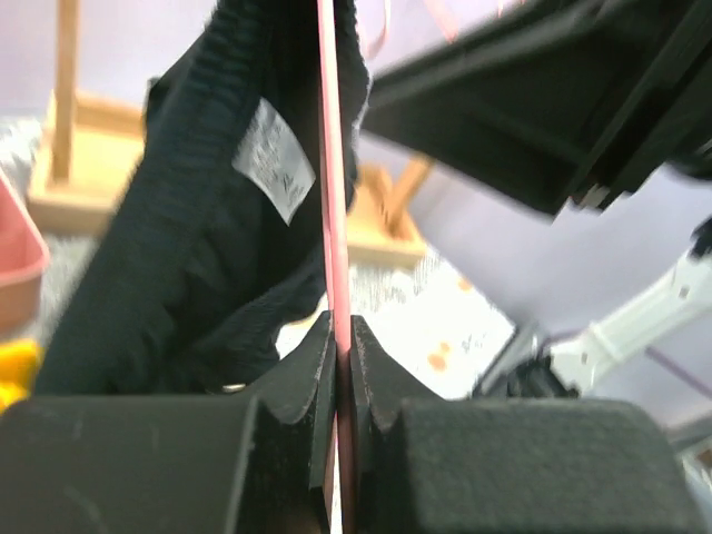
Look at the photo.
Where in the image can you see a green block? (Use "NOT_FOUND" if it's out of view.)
NOT_FOUND

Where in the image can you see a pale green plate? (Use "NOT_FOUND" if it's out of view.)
NOT_FOUND

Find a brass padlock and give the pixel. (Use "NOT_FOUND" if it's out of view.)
NOT_FOUND

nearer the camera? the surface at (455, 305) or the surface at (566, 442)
the surface at (566, 442)

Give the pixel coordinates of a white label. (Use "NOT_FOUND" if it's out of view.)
(272, 158)

